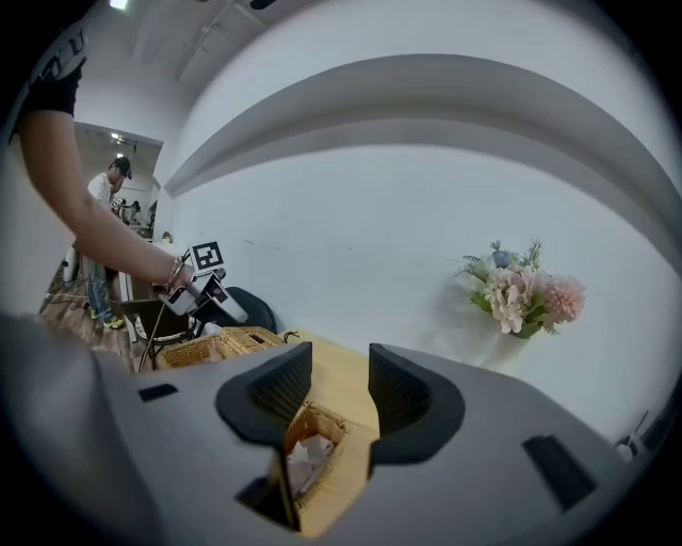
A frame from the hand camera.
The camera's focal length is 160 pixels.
Checking: how far is the surface at <285, 234> from my camera right now? Roughly is fine. 52 centimeters
How far is the surface at <315, 186> to the surface at <208, 235>? Roughly is fine. 81 centimeters
What is the direct line distance between the surface at <224, 243> and the surface at <285, 234>? Roughly is fine. 45 centimeters
How far do you reckon the surface at <380, 214> is from the surface at <489, 258>? Roughly is fine. 26 centimeters
Is the camera closer to the surface at <224, 243> than to the surface at <339, 211>? No
Which is farther out, the surface at <380, 214> or the surface at <489, 258>? The surface at <380, 214>
